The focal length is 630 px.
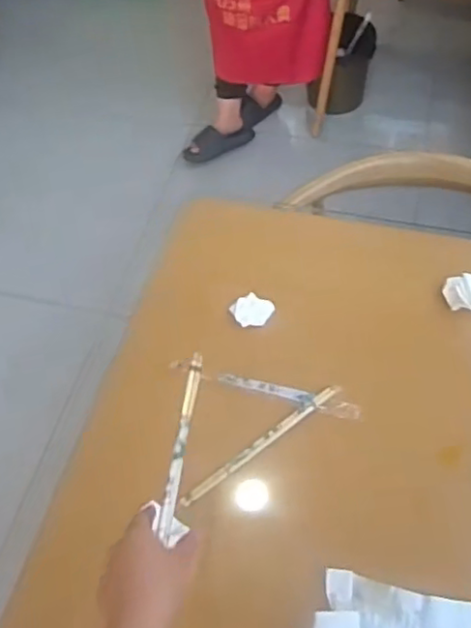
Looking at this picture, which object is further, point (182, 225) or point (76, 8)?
point (76, 8)

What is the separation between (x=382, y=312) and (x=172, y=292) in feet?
0.925

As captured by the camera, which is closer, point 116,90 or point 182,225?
point 182,225

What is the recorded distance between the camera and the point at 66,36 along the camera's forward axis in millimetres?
2287

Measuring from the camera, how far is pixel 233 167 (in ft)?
6.571

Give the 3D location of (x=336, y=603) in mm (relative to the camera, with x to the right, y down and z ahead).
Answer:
(104, 292, 658)

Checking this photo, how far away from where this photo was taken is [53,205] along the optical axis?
2.516 meters

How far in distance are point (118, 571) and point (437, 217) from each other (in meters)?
1.408

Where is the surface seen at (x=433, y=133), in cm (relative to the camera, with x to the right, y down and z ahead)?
(65.1, -59.5, 198.2)

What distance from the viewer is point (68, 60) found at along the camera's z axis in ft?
7.664

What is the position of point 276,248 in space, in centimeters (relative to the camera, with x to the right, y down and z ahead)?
(5.6, -9.1, 84.9)

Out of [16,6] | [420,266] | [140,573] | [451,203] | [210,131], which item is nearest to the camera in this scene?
[140,573]

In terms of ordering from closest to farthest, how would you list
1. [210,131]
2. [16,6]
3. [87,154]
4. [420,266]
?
1. [420,266]
2. [210,131]
3. [16,6]
4. [87,154]

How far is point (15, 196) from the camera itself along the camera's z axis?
2443 millimetres

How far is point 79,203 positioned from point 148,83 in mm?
546

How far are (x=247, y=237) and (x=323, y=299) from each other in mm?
134

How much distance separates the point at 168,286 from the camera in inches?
33.16

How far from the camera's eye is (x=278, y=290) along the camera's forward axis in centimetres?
85.1

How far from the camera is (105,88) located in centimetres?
240.0

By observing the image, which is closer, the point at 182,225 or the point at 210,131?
the point at 182,225

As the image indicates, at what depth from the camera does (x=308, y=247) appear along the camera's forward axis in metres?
0.848

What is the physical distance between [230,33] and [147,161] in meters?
0.918

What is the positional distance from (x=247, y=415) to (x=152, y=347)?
0.154 meters
